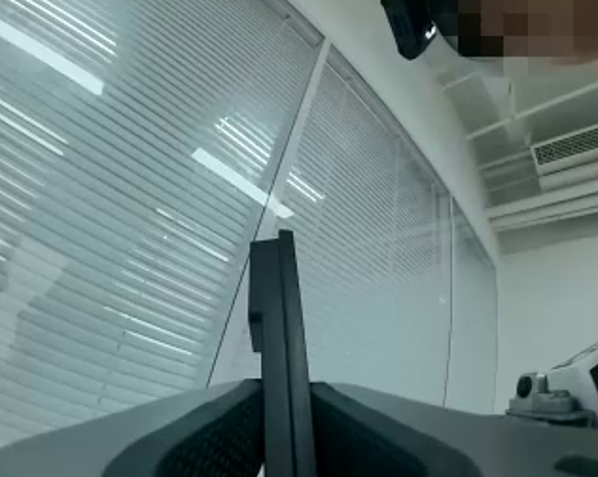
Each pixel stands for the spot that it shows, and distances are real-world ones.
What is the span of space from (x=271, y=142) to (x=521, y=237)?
2535mm

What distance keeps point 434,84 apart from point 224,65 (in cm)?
187.0

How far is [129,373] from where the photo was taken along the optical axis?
381mm

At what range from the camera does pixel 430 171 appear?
1399 mm

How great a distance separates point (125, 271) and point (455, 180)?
1790mm

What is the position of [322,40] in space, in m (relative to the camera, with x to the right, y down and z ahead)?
(0.096, -0.732, 0.941)

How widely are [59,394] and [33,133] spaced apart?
40.9cm

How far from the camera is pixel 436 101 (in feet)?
5.846

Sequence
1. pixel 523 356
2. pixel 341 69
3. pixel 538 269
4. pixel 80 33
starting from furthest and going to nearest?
pixel 538 269, pixel 523 356, pixel 341 69, pixel 80 33

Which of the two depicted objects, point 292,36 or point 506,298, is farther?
point 506,298

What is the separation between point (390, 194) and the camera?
1055 mm

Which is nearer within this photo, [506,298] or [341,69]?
[341,69]

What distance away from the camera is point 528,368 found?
1637 mm

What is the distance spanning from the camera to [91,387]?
13.26 inches

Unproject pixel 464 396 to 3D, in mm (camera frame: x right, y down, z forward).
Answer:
(829, 772, 1208)

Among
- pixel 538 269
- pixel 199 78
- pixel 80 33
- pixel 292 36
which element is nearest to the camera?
pixel 80 33

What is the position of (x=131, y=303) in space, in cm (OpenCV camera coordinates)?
(-26.8, 10.5, 40.8)

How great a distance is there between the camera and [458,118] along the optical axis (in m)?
2.166

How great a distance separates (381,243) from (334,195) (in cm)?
24.9

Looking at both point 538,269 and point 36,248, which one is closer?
point 36,248

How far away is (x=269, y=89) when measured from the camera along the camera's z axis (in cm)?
72.7

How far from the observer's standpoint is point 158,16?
0.527 meters

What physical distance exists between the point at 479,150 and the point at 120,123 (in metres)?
2.692
